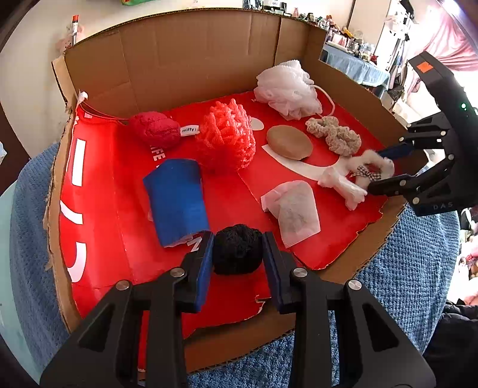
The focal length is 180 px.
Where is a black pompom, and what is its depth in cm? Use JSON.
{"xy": [238, 244], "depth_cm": 10.2}
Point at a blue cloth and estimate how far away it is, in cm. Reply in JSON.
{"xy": [362, 72], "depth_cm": 84.7}
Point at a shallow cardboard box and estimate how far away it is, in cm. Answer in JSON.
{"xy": [165, 61], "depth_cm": 16.3}
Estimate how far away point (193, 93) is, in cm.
22.0
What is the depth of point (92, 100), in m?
0.145
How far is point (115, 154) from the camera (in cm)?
15.4
